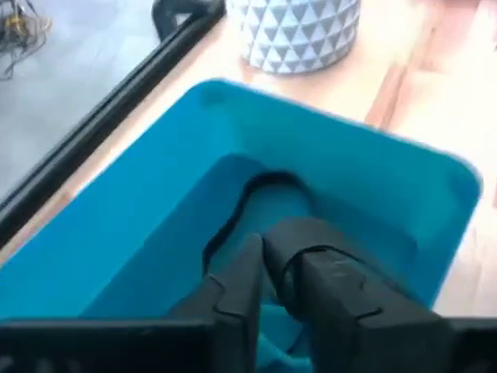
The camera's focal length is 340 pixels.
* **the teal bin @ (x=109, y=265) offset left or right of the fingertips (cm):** 11 left
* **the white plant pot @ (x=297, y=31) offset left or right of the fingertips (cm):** 3 right
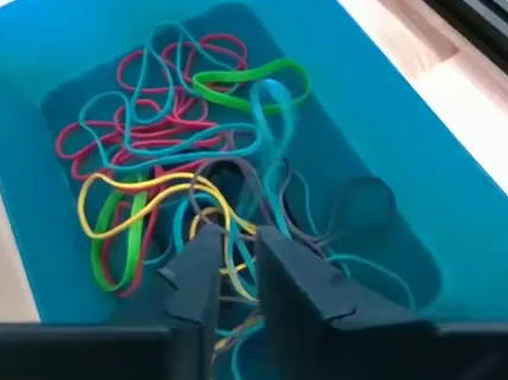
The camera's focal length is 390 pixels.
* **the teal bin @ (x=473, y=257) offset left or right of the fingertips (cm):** 11 right
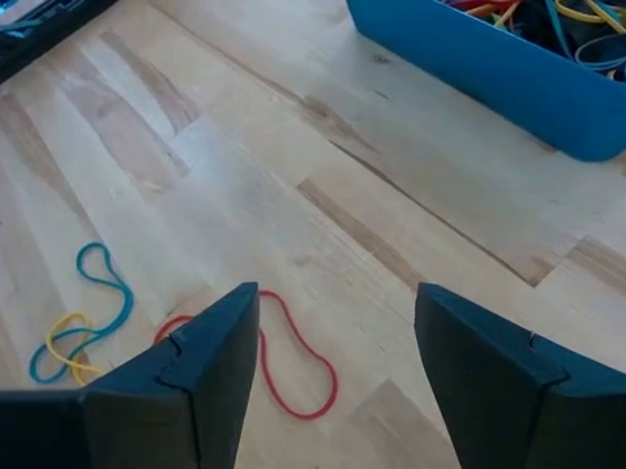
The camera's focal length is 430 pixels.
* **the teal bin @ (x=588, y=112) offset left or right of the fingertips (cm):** 14 right
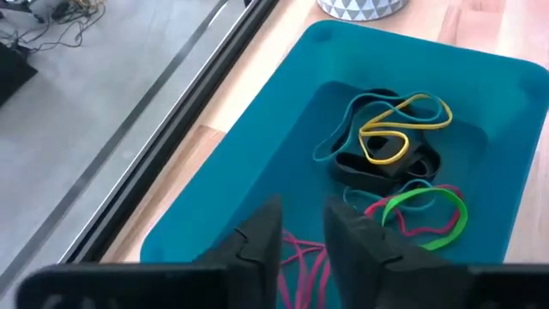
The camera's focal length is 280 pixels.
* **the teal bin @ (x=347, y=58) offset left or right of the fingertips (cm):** 6 right
